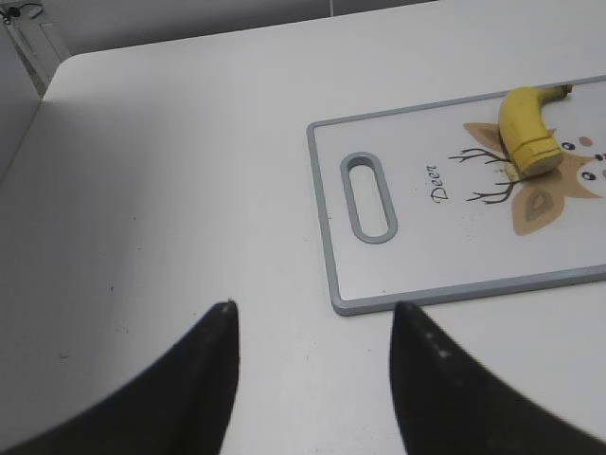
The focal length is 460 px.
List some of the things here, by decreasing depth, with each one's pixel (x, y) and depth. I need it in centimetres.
yellow banana: [534, 152], 40.0 cm
white cutting board: [459, 230], 39.4 cm

